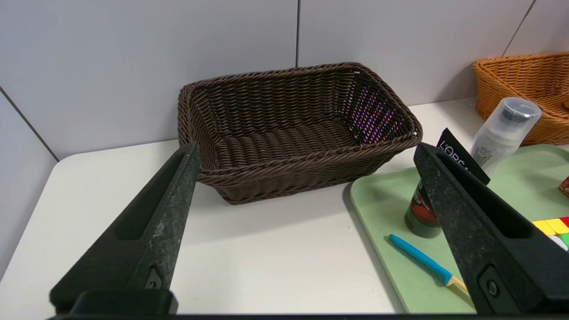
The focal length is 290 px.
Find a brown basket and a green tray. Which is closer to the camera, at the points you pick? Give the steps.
Brown basket: pixel (297, 129), depth: about 49.3 cm
Green tray: pixel (530, 174), depth: about 43.0 cm
Comparison: 43.0 < 49.3
Answer: green tray
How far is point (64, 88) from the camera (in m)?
0.390
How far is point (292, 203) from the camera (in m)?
0.397
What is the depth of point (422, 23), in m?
0.449
